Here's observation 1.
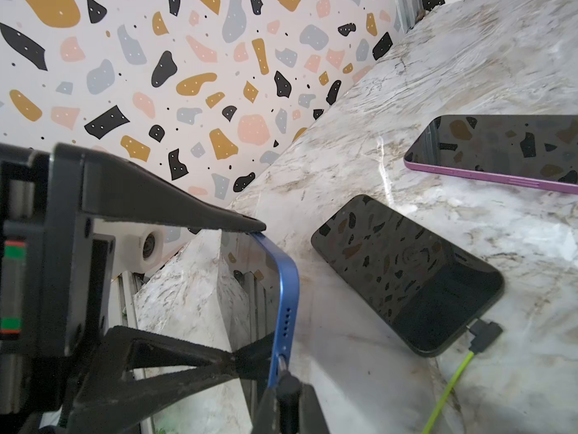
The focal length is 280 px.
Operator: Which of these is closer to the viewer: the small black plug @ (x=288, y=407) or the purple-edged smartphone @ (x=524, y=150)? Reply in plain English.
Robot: Going with the small black plug.
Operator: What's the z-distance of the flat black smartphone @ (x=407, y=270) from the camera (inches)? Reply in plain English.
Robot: About 8.1 inches from the camera.
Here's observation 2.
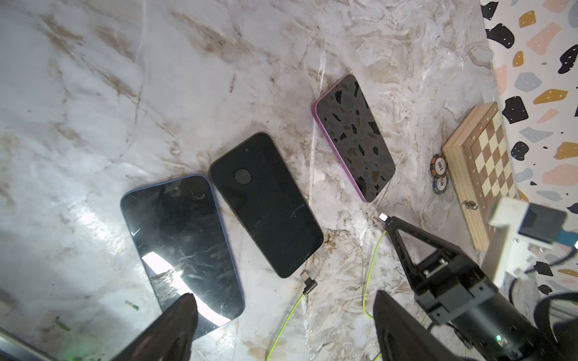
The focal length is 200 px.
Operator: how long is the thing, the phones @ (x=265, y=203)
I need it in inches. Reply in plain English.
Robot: My estimate is 5.7 inches.
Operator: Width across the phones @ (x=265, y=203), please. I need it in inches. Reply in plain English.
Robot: Just about 2.8 inches.
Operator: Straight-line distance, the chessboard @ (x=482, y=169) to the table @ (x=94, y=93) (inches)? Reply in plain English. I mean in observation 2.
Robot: Estimated: 20.4 inches.
